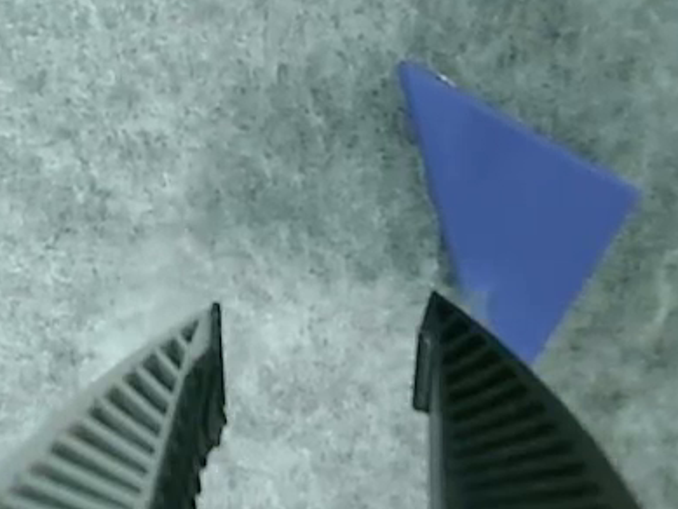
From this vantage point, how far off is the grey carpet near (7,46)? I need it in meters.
0.128
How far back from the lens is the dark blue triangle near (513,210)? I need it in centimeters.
13.5
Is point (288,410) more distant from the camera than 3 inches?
yes
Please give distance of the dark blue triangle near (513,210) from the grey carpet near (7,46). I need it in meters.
0.089
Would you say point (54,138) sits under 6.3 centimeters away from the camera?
no
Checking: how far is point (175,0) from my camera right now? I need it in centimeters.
12.9
